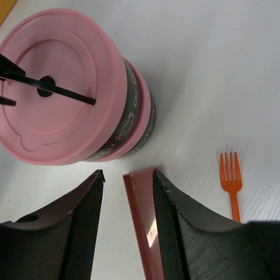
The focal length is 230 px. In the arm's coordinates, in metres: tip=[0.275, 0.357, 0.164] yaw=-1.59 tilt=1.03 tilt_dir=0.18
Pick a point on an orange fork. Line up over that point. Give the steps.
Orange fork: at (232, 181)
Spot straight below the gripper: (165, 171)
Error right in the image ≈ 0.078 m
Error up in the image ≈ -0.011 m
Image right, in the arm's axes = (cos(yaw), sin(yaw)) = (cos(-1.59), sin(-1.59)) = (-0.019, -1.000)
Image up, in the arm's axes = (-sin(yaw), cos(yaw)) = (1.000, -0.019)
Move = error right × image right + error up × image up = 0.078 × (-0.019, -1.000) + (-0.011) × (1.000, -0.019) = (-0.012, -0.078) m
New position = tip + move = (0.275, 0.357) + (-0.012, -0.078) = (0.263, 0.279) m
Distance to move = √((-0.012)² + (-0.078)²) = 0.079 m
Lined up before the move (within 0.02 m)? 0.079 ≥ 0.02, so no
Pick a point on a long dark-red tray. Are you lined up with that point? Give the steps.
Long dark-red tray: at (147, 228)
Spot straight below the gripper: (165, 171)
Error right in the image ≈ -0.024 m
Error up in the image ≈ -0.071 m
Image right, in the arm's axes = (cos(yaw), sin(yaw)) = (cos(-1.59), sin(-1.59)) = (-0.019, -1.000)
Image up, in the arm's axes = (-sin(yaw), cos(yaw)) = (1.000, -0.019)
Move = error right × image right + error up × image up = -0.024 × (-0.019, -1.000) + (-0.071) × (1.000, -0.019) = (-0.071, 0.025) m
New position = tip + move = (0.275, 0.357) + (-0.071, 0.025) = (0.204, 0.382) m
Distance to move = √((-0.071)² + 0.025²) = 0.075 m
Lined up (within 0.02 m)? 0.075 ≥ 0.02, so no
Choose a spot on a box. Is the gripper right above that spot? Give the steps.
Box: at (133, 116)
Spot straight below the gripper: (165, 171)
Error right in the image ≈ -0.011 m
Error up in the image ≈ 0.050 m
Image right, in the arm's axes = (cos(yaw), sin(yaw)) = (cos(-1.59), sin(-1.59)) = (-0.019, -1.000)
Image up, in the arm's axes = (-sin(yaw), cos(yaw)) = (1.000, -0.019)
Move = error right × image right + error up × image up = -0.011 × (-0.019, -1.000) + 0.050 × (1.000, -0.019) = (0.050, 0.010) m
New position = tip + move = (0.275, 0.357) + (0.050, 0.010) = (0.325, 0.367) m
Distance to move = √(0.050² + 0.010²) = 0.051 m
Lined up (within 0.02 m)? 0.051 ≥ 0.02, so no
